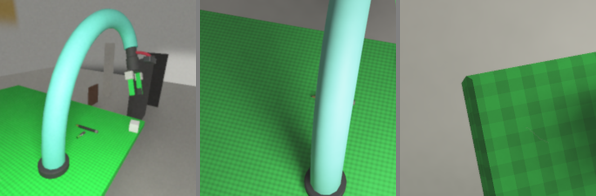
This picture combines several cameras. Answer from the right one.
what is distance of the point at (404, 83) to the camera 105.1 cm
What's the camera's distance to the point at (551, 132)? 26.8 cm
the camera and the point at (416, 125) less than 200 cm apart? yep
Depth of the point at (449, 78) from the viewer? 106.0 cm
